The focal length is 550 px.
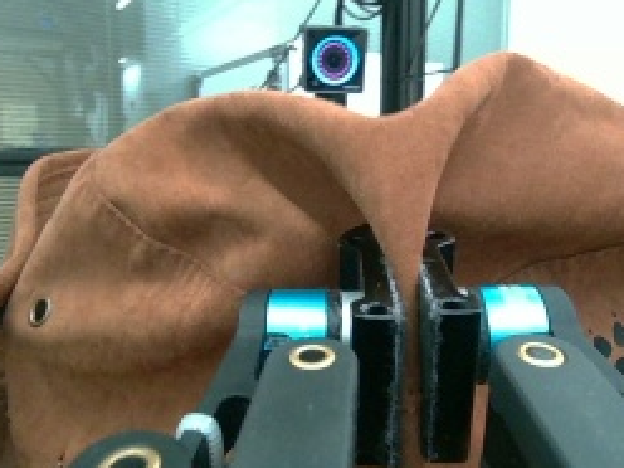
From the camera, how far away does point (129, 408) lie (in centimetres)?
15.4

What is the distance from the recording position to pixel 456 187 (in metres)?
0.137

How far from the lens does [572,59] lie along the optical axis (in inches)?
128.15

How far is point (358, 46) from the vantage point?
116.5 centimetres

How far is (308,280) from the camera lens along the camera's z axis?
144 mm

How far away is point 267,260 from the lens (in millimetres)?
143

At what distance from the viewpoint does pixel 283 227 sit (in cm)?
14.1
